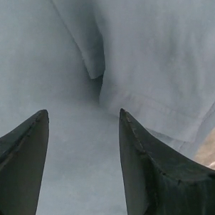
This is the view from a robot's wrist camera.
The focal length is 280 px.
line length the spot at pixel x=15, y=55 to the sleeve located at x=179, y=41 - 13.6 cm.
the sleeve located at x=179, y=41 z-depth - 23.7 cm.
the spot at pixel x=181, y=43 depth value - 23.8 cm.
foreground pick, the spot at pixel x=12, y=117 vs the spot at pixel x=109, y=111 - The spot at pixel x=12, y=117.
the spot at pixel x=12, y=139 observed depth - 10.1 cm.
